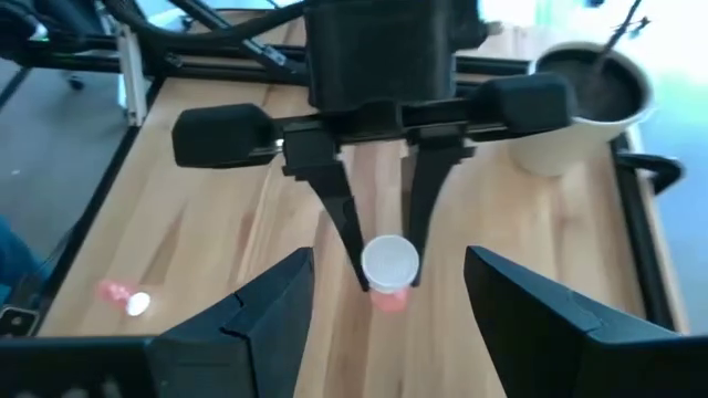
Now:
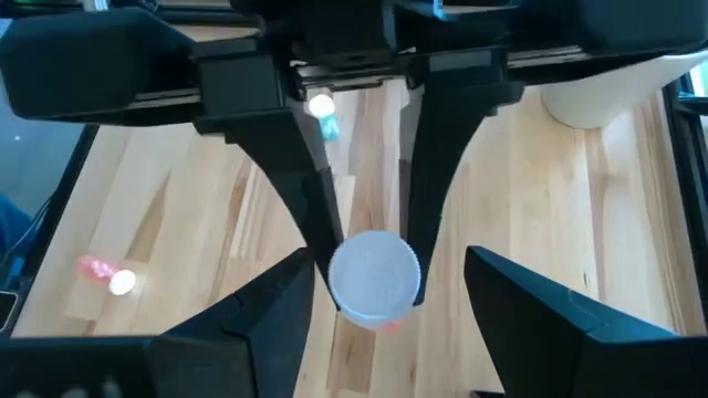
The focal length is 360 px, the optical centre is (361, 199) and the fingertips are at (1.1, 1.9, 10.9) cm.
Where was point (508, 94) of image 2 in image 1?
[463, 154]
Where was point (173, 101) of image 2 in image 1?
[257, 153]
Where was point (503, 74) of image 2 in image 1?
[464, 139]
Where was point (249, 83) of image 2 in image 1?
[314, 146]
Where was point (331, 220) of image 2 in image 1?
[359, 229]
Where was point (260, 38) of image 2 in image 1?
[320, 119]
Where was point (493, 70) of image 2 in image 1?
[458, 137]
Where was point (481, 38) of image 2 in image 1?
[451, 116]
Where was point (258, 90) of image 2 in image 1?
[319, 150]
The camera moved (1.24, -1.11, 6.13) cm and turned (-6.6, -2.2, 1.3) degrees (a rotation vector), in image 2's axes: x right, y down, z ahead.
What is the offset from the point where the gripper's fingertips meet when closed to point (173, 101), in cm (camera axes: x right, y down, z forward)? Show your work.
Match in image 1: (257, 153)
Lens distortion: small
Corrected for the turn = (257, 153) rotated by (6.6, 2.2, -1.3) degrees = (268, 113)
Parallax in x = 268 - 173 = 95 px
Pixels from centre = 268 - 361 = -93 px
Depth = (focal length × move right - pixels from centre × move ahead) / parallax = (360 × 1.24 - (-93) × 6.13) / 95 = (446.4 - (-570.09)) / 95 = 1016.49 / 95 = 10.7 cm
Right of the camera = (x - centre x) × depth / focal length = (173 - 361) × 10.7 / 360 = -5.6 cm
Down from the camera = (y - centre y) × depth / focal length = (101 - 199) × 10.7 / 360 = -2.9 cm
From the fingertips = (right, down, depth) - fingertips = (-5.6, -2.9, 10.7) - (1.1, 1.9, 10.9) = (-6.7, -4.8, -0.2) cm
Between the fingers? no
